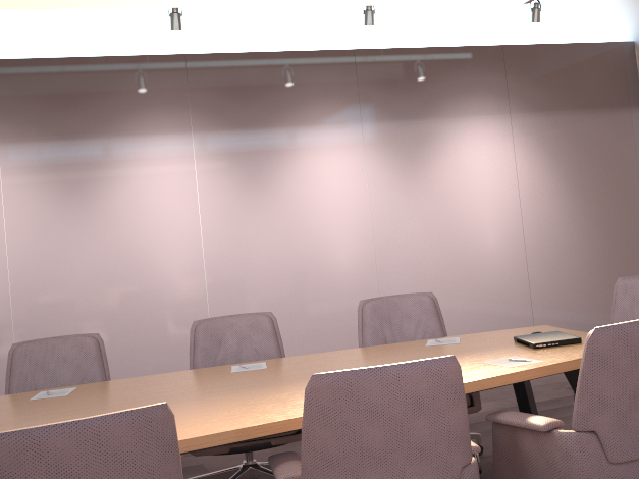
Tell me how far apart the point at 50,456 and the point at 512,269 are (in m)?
6.84

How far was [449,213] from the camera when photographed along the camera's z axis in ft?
27.9

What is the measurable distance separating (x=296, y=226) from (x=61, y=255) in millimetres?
1984

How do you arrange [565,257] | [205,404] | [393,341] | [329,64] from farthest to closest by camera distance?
[565,257] → [329,64] → [393,341] → [205,404]

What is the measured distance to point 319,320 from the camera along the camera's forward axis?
8.12m

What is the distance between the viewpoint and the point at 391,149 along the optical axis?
329 inches

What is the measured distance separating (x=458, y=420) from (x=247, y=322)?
8.29ft

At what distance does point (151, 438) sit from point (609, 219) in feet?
24.3

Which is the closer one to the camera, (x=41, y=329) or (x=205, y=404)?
(x=205, y=404)

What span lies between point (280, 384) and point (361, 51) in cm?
508

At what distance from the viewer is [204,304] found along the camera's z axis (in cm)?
784

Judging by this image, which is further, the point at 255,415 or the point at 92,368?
the point at 92,368

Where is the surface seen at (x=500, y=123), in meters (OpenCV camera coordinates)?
(1.77, -1.13, 8.69)

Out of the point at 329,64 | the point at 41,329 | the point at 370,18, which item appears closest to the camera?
the point at 370,18

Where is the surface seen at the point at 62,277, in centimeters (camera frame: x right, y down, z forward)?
(-208, 30, 752)

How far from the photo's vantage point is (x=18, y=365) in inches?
192

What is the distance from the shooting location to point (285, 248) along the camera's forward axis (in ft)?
26.4

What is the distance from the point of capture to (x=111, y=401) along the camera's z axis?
3907 mm

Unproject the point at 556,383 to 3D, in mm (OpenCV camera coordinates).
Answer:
(1878, 1138, 7131)

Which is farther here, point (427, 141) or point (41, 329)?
point (427, 141)

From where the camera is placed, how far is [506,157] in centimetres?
870

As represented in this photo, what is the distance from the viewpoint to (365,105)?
8.30 meters

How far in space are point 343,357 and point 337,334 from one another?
12.2ft
